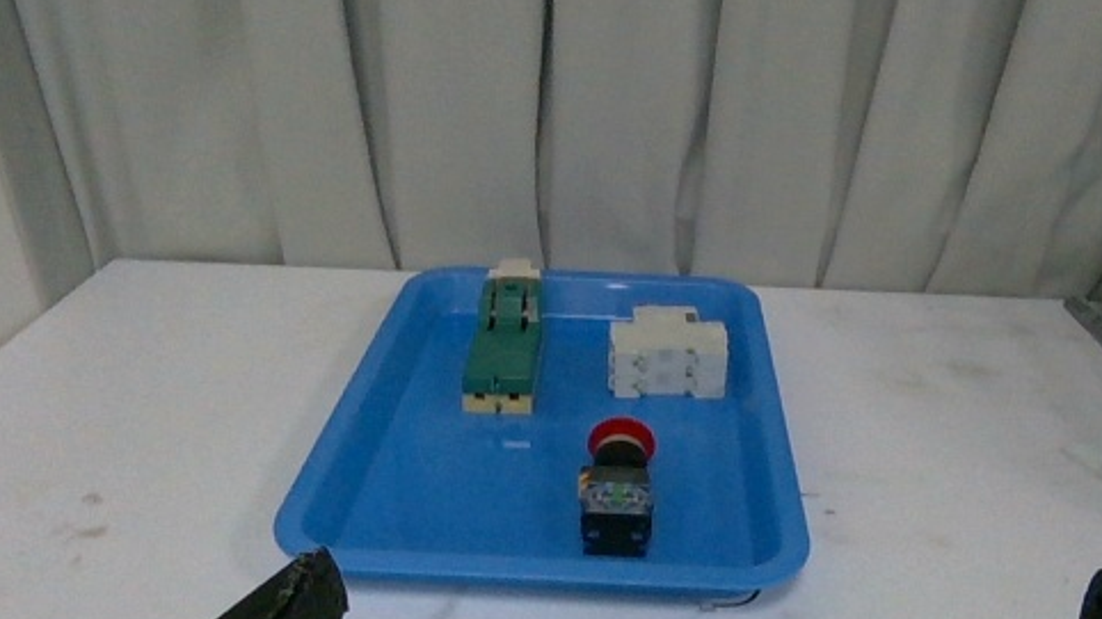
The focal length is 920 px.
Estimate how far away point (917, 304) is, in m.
0.734
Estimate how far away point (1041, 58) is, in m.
0.629
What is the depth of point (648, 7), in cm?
62.2
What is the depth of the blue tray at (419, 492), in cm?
52.4
